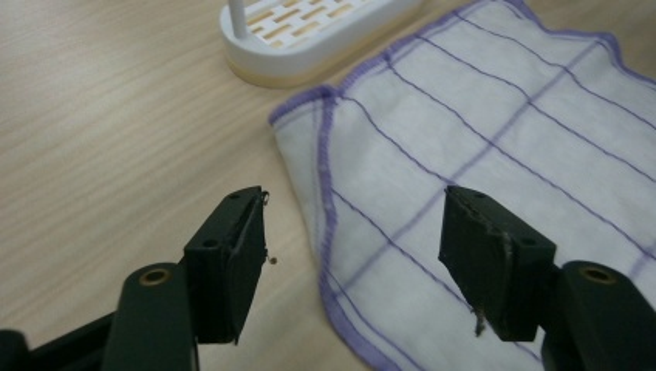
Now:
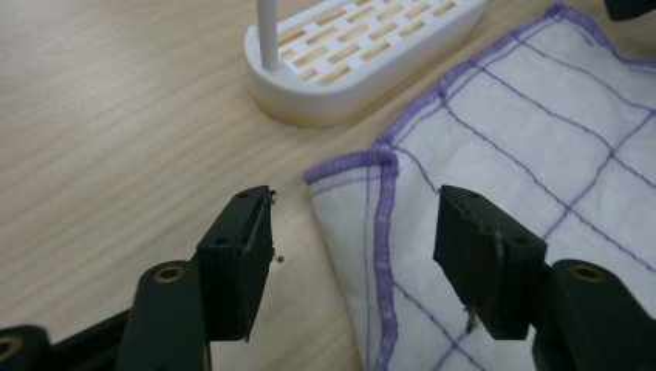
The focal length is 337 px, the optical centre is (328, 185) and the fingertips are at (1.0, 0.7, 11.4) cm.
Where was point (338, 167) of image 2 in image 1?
[292, 104]
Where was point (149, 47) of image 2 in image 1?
[141, 29]
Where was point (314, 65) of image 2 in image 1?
[280, 38]
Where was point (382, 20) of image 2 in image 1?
[340, 2]
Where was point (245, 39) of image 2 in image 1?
[220, 16]
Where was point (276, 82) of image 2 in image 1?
[245, 47]
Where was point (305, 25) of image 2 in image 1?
[273, 7]
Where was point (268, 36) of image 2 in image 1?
[236, 8]
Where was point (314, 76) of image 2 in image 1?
[280, 46]
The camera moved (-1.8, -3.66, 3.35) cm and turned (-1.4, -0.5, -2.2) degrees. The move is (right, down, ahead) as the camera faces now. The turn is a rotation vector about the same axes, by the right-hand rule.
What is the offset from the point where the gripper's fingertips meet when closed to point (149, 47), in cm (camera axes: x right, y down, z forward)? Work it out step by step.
Same point in image 1: (141, 29)
Lens distortion: small
Without the rotation = (141, 29) rotated by (1.4, 0.5, 2.2) degrees = (149, 13)
Shift in y = 13 − 47 = -34 px
Pixels from centre = 13 − 185 = -172 px
Depth = (focal length × move down − pixels from centre × move ahead) ÷ shift = (337 × (-3.66) − (-172) × 3.35) ÷ (-34) = (-1233.42 − (-576.2)) ÷ (-34) = -657.22 ÷ (-34) = 19.3 cm
Right of the camera ≈ -10.4 cm
Down from the camera ≈ -8.0 cm
From the fingertips = (right, down, depth) − fingertips = (-10.4, -8.0, 19.3) − (1.0, 0.7, 11.4) = (-11.4, -8.7, 7.9) cm
Between the fingers? no
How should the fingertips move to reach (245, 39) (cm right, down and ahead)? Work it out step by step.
Same point in image 1: (220, 16)
Lens distortion: small
Without the rotation = (220, 16) rotated by (1.4, 0.5, 2.2) degrees = (229, 2)
Shift in y = 2 − 39 = -37 px
Pixels from centre = 2 − 185 = -183 px
Depth = (focal length × move down − pixels from centre × move ahead) ÷ shift = (337 × (-3.66) − (-183) × 3.35) ÷ (-37) = (-1233.42 − (-613.05)) ÷ (-37) = -620.37 ÷ (-37) = 16.8 cm
Right of the camera = (x − centre x) × depth ÷ focal length = (245 − 328) × 16.8 ÷ 337 = -4.1 cm
Down from the camera = (y − centre y) × depth ÷ focal length = (39 − 185) × 16.8 ÷ 337 = -7.3 cm
From the fingertips = (right, down, depth) − fingertips = (-4.1, -7.3, 16.8) − (1.0, 0.7, 11.4) = (-5.1, -8.0, 5.4) cm
Between the fingers? no
